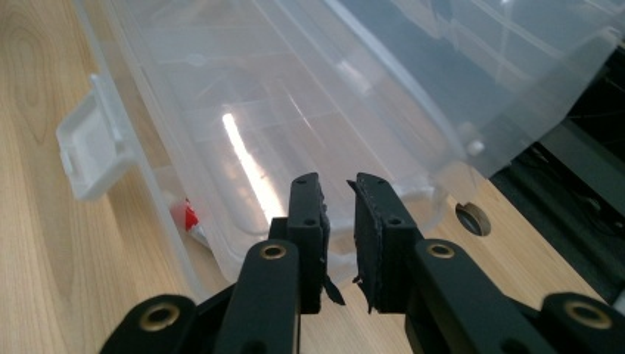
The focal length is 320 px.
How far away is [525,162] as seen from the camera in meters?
1.78

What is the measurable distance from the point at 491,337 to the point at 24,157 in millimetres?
342

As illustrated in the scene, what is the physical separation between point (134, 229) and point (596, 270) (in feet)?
6.09

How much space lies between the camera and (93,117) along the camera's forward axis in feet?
0.73

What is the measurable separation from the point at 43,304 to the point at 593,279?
1.85 meters

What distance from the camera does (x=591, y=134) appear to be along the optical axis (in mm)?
1487

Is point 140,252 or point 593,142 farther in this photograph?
point 593,142

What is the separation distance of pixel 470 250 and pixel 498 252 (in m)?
0.04

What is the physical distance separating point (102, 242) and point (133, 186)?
5.4 centimetres

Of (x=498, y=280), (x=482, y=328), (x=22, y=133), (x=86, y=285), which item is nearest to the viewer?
(x=482, y=328)

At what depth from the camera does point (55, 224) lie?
238mm

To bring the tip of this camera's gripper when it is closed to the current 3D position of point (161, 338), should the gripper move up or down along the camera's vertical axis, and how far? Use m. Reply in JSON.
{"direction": "down", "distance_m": 0.019}

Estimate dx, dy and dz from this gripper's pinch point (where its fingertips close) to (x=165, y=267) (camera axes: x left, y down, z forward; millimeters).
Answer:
(121, 63, 132)

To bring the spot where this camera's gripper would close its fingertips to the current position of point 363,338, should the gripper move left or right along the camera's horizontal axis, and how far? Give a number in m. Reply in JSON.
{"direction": "right", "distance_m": 0.033}

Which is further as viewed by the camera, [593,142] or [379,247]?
[593,142]

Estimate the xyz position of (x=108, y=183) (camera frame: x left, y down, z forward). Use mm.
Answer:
(128, 4, 201)

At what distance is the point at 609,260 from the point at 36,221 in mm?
2050

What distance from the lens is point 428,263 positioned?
6.6cm

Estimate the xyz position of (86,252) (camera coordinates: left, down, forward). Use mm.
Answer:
(165, 56, 233)

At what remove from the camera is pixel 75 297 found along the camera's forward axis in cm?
21.5

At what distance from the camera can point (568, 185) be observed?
174.2 cm

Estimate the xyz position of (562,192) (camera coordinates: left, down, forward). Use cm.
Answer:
(-135.2, 8.4, 171.5)

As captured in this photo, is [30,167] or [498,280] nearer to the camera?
[30,167]

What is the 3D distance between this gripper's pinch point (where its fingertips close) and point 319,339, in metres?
0.18

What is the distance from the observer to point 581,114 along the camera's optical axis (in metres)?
1.47

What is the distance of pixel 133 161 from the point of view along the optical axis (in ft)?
0.65

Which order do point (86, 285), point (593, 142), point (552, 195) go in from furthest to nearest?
point (552, 195), point (593, 142), point (86, 285)
